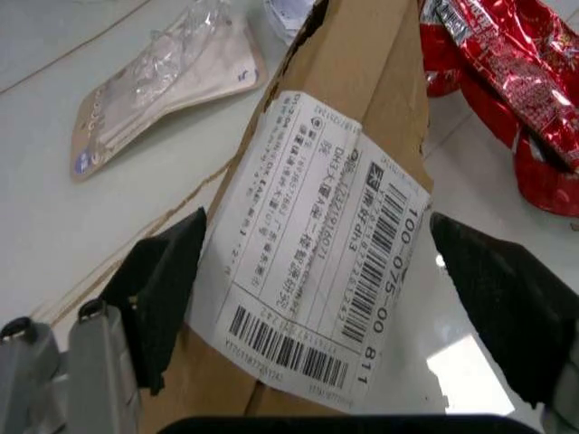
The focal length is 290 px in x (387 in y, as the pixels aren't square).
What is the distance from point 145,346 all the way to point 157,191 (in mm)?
160

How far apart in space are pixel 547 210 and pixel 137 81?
0.330 m

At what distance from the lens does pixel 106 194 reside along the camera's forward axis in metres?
0.230

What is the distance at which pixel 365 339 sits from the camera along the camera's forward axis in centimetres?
10.6

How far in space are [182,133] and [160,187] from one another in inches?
1.66

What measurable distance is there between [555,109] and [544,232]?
1.84 inches

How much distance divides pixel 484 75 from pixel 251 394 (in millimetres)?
156

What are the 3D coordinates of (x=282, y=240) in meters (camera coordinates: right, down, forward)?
(-0.001, 0.006, 0.094)

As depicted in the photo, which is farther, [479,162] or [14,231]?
[14,231]

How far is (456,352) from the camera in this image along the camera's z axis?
0.133 metres

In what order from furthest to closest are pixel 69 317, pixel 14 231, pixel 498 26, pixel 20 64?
1. pixel 20 64
2. pixel 14 231
3. pixel 69 317
4. pixel 498 26

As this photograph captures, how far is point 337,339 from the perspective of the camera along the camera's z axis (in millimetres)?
101

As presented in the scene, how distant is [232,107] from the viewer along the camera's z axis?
9.51 inches

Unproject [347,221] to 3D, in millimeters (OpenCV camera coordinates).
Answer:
(21, 1, 98)

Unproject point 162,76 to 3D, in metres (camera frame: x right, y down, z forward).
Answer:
(-0.120, -0.102, 0.285)

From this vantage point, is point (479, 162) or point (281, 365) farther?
point (479, 162)

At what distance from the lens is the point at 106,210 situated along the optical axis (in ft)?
0.730

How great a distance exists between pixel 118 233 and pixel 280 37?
184 millimetres

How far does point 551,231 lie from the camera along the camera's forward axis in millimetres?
146

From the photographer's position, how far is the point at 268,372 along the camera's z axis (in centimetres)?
9.3

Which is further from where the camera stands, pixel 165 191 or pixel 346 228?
pixel 165 191

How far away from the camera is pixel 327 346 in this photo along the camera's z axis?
0.100 metres

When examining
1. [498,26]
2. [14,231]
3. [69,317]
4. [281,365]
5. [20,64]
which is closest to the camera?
[281,365]
